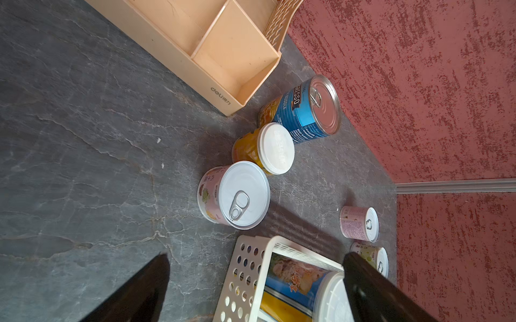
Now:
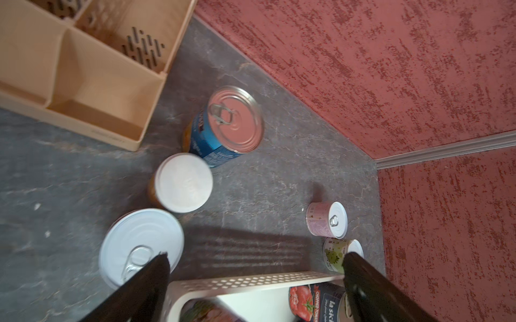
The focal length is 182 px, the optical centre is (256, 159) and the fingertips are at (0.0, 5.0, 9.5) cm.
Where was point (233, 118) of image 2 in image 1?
[321, 103]
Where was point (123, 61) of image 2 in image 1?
[255, 34]
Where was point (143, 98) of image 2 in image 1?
[251, 72]
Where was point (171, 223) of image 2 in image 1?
[263, 180]
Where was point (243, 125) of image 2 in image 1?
[327, 111]
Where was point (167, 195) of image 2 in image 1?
[267, 154]
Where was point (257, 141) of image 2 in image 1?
[335, 128]
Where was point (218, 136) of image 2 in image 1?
[314, 114]
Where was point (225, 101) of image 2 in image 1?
[317, 87]
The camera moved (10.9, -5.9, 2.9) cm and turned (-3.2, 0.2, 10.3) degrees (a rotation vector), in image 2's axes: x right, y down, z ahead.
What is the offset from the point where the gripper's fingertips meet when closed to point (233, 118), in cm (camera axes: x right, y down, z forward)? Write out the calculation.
Match in image 1: (321, 103)
Lens distortion: small
Without the rotation = (321, 103) rotated by (3.2, -0.2, -10.3) degrees = (309, 81)
Parallax in x = 309 - 233 = 76 px
Pixels from centre = 309 - 256 = 53 px
Depth = (focal length * move right - pixels from centre * move ahead) / parallax = (182 * 10.9 - 53 * 2.9) / 76 = (1983.8 - 153.7) / 76 = 1830.1 / 76 = 24.1 cm
Right of the camera ≈ -3.0 cm
Down from the camera ≈ -5.2 cm
Offset = (right, down, depth) - fingertips = (-3.0, -5.2, 24.1) - (0.0, 5.0, 9.5) = (-3.0, -10.2, 14.6) cm
Between the fingers? no
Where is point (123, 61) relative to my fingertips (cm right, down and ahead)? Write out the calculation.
Match in image 1: (255, 34)
Lens distortion: small
Without the rotation = (255, 34) rotated by (3.2, -0.2, -10.3) degrees = (230, 21)
Parallax in x = 230 - 123 = 107 px
Pixels from centre = 230 - 256 = -26 px
Depth = (focal length * move right - pixels from centre * move ahead) / parallax = (182 * 10.9 - (-26) * 2.9) / 107 = (1983.8 - (-75.4)) / 107 = 2059.2 / 107 = 19.2 cm
Right of the camera ≈ -14.1 cm
Down from the camera ≈ -9.7 cm
Offset = (right, down, depth) - fingertips = (-14.1, -9.7, 19.2) - (0.0, 5.0, 9.5) = (-14.1, -14.7, 9.7) cm
Between the fingers? no
